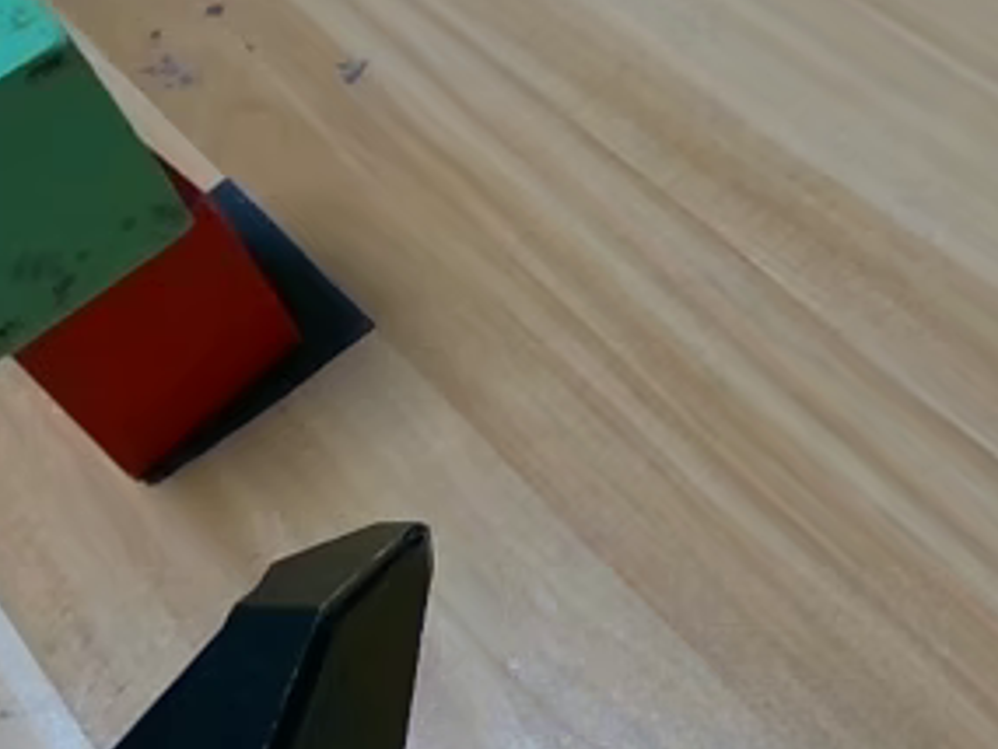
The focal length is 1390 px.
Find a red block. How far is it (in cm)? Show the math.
Position in the image: (190, 327)
Endpoints: (73, 414), (239, 249)
Size in the image = √((239 − 73)² + (414 − 249)²) = 234 px
Physical size ≈ 3.9 cm
Depth = focal length × physical size ÷ size in the image = 1390 × 3.9 ÷ 234 = 23.2 cm
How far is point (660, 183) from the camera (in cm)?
26.9
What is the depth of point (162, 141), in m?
0.29
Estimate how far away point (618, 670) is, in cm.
21.9
